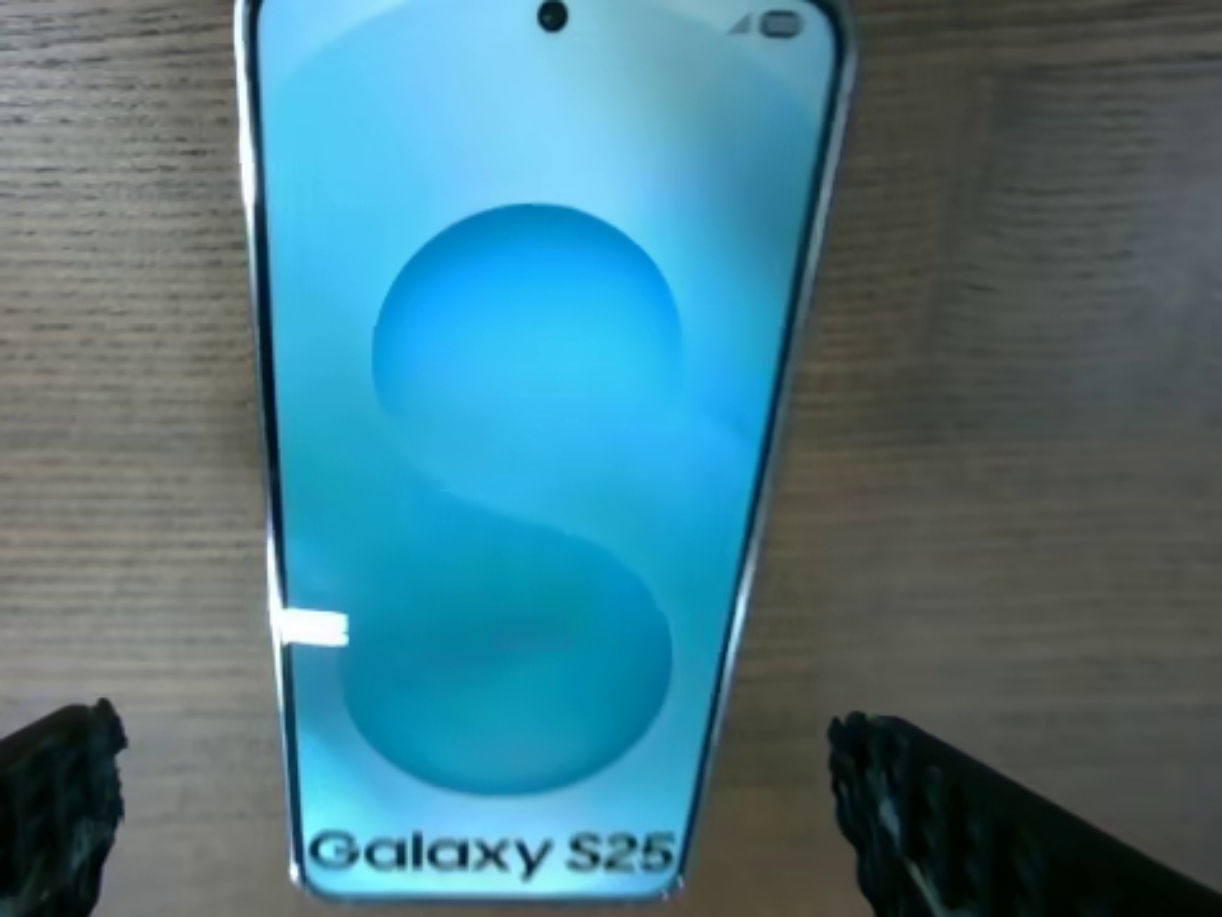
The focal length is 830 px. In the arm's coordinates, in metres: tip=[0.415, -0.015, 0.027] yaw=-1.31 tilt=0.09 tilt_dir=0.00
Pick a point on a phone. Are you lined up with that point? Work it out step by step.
Phone: at (472, 750)
Where the gripper would land: (482, 617)
Offset right in the picture ≈ -0.001 m
Offset up in the picture ≈ -0.024 m
Picture right, in the arm's axes = (cos(yaw), sin(yaw)) = (cos(-1.31), sin(-1.31)) = (0.258, -0.966)
Picture up, in the arm's axes = (-sin(yaw), cos(yaw)) = (0.966, 0.258)
Move = offset right * picture right + offset up * picture up = -0.001 * (0.258, -0.966) + (-0.024) * (0.966, 0.258) = (-0.023, -0.005) m
Target = tip + move = (0.415, -0.015) + (-0.023, -0.005) = (0.392, -0.020) m
Distance to move = sqrt((-0.023)^2 + (-0.005)^2) = 0.024 m
Lined up (within 0.02 m)? 0.024 >= 0.02, so no
